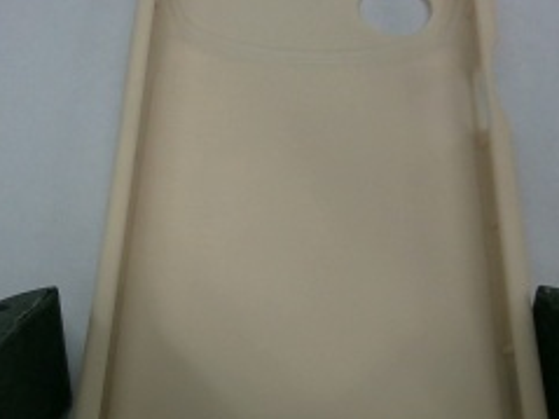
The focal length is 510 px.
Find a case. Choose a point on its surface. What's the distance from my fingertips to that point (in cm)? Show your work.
Where the fingertips would meet: pixel (289, 307), depth ~ 11.2 cm
Case: pixel (305, 232), depth ~ 9.4 cm
Forward = object depth - fingertip depth = 9.4 - 11.2 = -1.8 cm
Right of the fingertips ~ 0.2 cm
Down from the fingertips ~ -1.5 cm
Straight-line distance = sqrt(forward**2 + right**2 + down**2) = sqrt((-1.8)**2 + 0.2**2 + (-1.5)**2) = 2.4 cm
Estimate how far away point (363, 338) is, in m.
0.09
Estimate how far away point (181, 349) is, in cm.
8.9
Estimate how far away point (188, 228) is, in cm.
9.5
